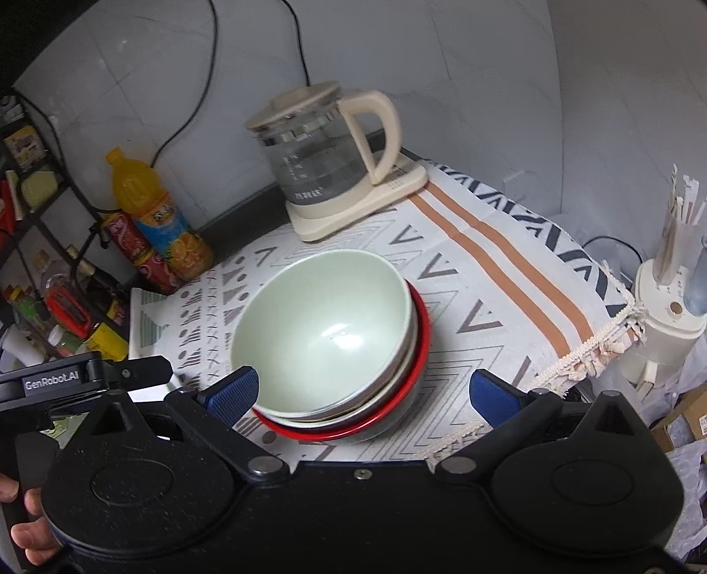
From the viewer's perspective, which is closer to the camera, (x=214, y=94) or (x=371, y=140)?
(x=214, y=94)

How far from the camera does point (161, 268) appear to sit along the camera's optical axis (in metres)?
0.522

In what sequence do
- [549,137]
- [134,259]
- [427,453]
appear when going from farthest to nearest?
[549,137]
[134,259]
[427,453]

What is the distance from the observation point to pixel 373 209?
46.9 cm

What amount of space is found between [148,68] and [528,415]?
2.062 ft

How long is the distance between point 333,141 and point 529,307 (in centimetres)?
31.5

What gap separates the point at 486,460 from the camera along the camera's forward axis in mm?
58

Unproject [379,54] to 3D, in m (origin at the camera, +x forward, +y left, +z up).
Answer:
(0.500, -0.030, 0.445)

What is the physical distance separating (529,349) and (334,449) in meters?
0.200

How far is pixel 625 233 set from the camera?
0.747 metres

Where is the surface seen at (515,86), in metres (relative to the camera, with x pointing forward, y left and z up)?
(0.636, -0.377, 0.506)

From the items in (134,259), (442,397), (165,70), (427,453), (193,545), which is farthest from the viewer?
(134,259)

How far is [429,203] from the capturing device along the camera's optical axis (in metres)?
0.459

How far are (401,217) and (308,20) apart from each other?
0.391 meters

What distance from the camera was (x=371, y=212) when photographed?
1.544ft

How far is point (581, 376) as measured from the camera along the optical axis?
25.3 cm

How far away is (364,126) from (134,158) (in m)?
0.439

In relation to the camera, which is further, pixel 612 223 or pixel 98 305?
pixel 612 223

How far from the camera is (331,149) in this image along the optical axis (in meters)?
0.410

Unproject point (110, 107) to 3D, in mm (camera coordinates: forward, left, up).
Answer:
(364, 428, 310)

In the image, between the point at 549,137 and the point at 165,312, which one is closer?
the point at 165,312

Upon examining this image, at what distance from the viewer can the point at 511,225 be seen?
365mm

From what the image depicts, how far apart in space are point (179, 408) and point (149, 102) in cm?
56.6
